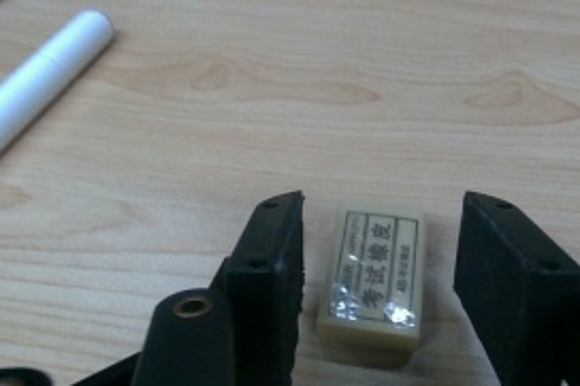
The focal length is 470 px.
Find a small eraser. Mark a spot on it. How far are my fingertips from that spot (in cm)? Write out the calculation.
Where the fingertips would meet: at (372, 237), depth ~ 11.2 cm
Small eraser: at (369, 312), depth ~ 10.0 cm
Ahead = object depth - fingertip depth = 10.0 - 11.2 = -1.2 cm
Right of the fingertips ~ -0.2 cm
Down from the fingertips ~ 1.6 cm
Distance = sqrt(ahead**2 + right**2 + down**2) = sqrt((-1.2)**2 + (-0.2)**2 + 1.6**2) = 2.0 cm
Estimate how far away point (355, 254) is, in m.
0.108
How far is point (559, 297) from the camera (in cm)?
7.1
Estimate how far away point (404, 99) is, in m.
0.155
